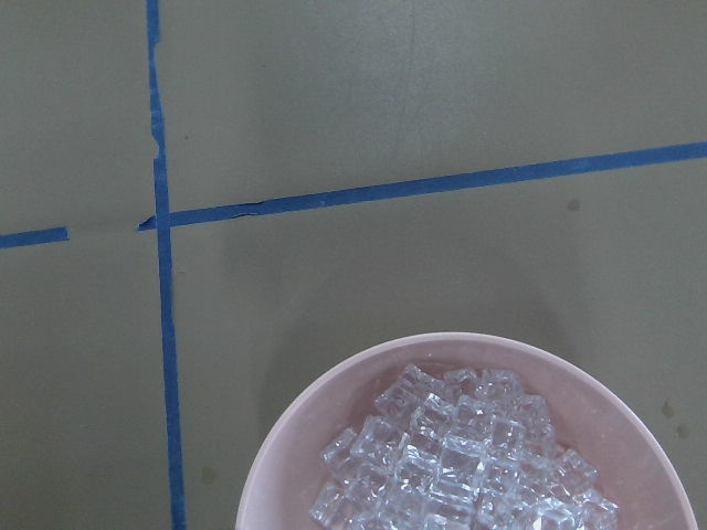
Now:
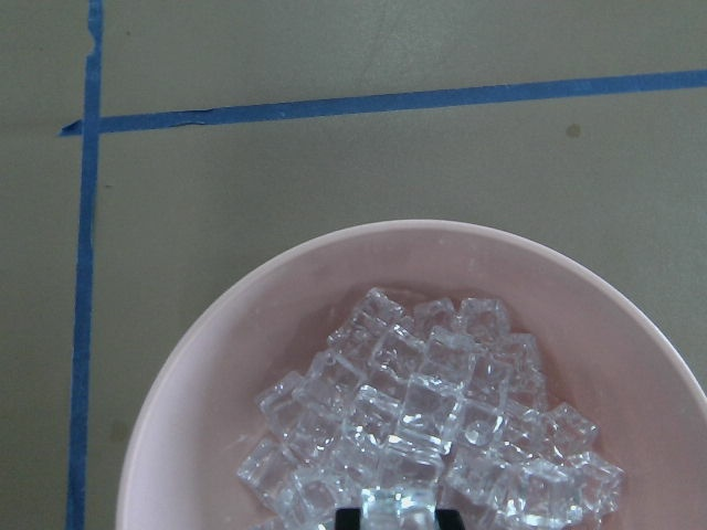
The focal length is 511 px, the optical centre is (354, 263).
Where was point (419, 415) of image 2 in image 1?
[452, 468]
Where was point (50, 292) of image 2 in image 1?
[142, 363]
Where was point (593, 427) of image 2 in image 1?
[594, 471]
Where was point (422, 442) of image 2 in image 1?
[456, 489]
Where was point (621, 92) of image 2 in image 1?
[615, 168]
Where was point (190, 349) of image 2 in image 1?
[277, 438]
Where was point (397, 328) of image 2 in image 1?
[431, 397]
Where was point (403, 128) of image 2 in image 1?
[426, 210]
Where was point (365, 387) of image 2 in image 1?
[408, 447]
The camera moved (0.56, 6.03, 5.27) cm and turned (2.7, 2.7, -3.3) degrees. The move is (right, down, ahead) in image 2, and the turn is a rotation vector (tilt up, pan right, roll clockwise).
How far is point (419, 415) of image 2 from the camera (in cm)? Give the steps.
Same point in image 1: (452, 468)
Lens distortion: small
With the camera's turn undone = (452, 468) rotated by (-2.7, -2.7, 3.3) degrees = (416, 500)
Shift in y = 500 − 415 = 85 px
Pixels from centre = 500 − 263 = 237 px
Depth = (focal length × move down − pixels from centre × move ahead) / shift = (511 × 6.03 − 237 × 5.27) / 85 = (3081.33 − 1248.99) / 85 = 1832.34 / 85 = 21.6 cm
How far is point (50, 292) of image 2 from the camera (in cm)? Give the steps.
Same point in image 1: (142, 363)
Lens distortion: small
With the camera's turn undone = (142, 363) rotated by (-2.7, -2.7, 3.3) degrees = (105, 377)
Shift in y = 377 − 292 = 85 px
Pixels from centre = 377 − 263 = 114 px
Depth = (focal length × move down − pixels from centre × move ahead) / shift = (511 × 6.03 − 114 × 5.27) / 85 = (3081.33 − 600.78) / 85 = 2480.55 / 85 = 29.2 cm
